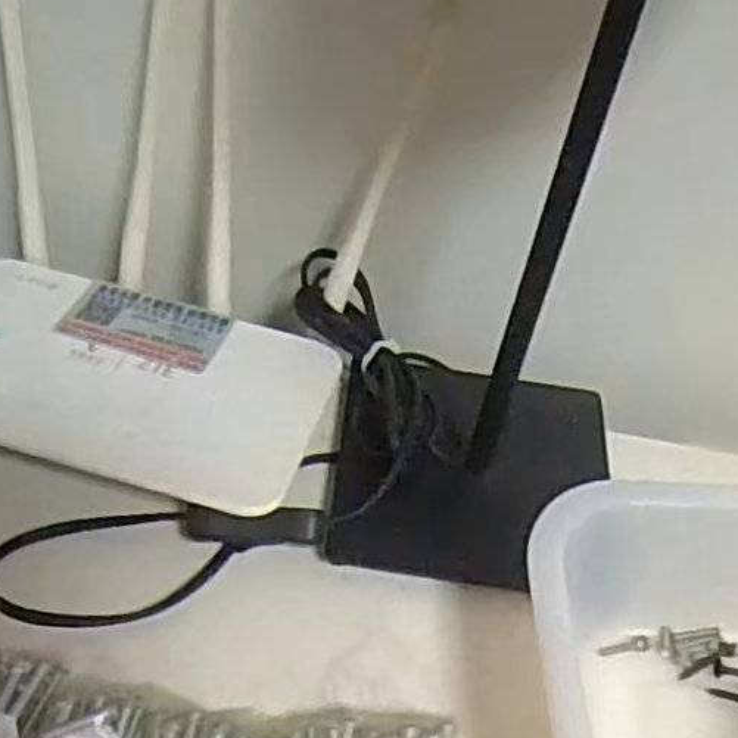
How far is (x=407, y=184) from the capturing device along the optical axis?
538 mm

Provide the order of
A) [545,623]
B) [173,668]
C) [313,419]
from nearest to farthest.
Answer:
[545,623] → [173,668] → [313,419]

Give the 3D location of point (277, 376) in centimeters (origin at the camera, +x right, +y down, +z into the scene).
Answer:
(-4.4, 0.4, 47.8)

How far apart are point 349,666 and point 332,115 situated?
27.5cm

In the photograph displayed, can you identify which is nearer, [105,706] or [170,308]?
[105,706]

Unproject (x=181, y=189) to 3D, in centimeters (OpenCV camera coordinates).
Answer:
(-9.8, -9.4, 52.4)

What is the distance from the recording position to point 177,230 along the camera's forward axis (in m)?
0.531

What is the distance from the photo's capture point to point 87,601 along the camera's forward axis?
0.409 meters

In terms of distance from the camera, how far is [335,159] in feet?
1.734

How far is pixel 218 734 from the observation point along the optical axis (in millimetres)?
363

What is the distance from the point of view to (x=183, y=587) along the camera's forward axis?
42.5 centimetres

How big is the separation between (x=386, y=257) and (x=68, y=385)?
0.615 feet

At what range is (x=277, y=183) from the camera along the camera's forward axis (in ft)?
1.734

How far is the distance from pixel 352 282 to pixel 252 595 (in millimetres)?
166

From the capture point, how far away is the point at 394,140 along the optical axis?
524 millimetres

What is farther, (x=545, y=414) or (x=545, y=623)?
(x=545, y=414)

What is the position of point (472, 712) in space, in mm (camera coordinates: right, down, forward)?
(41, 138, 403)

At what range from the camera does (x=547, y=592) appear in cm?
36.6

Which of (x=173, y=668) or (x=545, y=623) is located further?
(x=173, y=668)

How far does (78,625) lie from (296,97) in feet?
0.913

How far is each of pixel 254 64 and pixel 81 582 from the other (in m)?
0.262

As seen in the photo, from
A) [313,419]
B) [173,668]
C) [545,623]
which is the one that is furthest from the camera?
[313,419]

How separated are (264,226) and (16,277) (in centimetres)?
13.1
